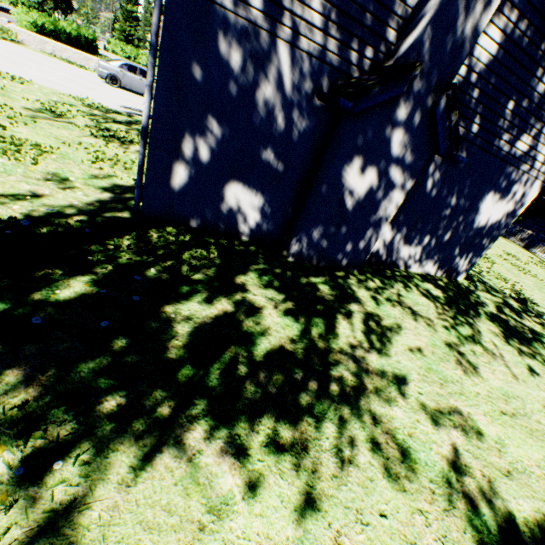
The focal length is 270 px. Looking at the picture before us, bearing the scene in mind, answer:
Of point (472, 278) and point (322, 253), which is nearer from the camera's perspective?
point (322, 253)

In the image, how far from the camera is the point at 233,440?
261 cm

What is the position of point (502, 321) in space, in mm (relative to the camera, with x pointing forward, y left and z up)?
(7715, -6521, -1386)

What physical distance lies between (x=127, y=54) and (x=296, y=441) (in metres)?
58.5

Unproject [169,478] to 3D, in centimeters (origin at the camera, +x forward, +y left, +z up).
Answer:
(220, 84, -166)

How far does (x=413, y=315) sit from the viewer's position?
607cm

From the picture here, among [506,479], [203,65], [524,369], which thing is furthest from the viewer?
[524,369]

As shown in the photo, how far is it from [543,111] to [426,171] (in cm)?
299

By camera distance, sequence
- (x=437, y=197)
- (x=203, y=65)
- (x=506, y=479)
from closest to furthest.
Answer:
(x=506, y=479) < (x=203, y=65) < (x=437, y=197)

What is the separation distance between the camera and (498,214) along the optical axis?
8016 mm

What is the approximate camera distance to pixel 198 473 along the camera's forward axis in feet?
7.54

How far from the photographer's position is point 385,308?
19.2ft

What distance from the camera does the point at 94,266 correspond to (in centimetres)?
383

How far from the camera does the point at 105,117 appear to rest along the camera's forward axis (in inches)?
411

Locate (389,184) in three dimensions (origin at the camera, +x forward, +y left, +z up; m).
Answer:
(5.64, -2.43, 1.83)

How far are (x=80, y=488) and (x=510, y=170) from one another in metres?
10.1

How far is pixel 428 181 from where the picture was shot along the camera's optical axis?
21.7ft

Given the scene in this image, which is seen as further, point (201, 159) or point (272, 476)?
point (201, 159)

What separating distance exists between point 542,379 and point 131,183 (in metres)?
10.1

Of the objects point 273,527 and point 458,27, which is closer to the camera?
point 273,527

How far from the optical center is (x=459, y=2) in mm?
4066

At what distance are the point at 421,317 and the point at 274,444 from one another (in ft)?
15.9

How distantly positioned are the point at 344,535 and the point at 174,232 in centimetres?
494
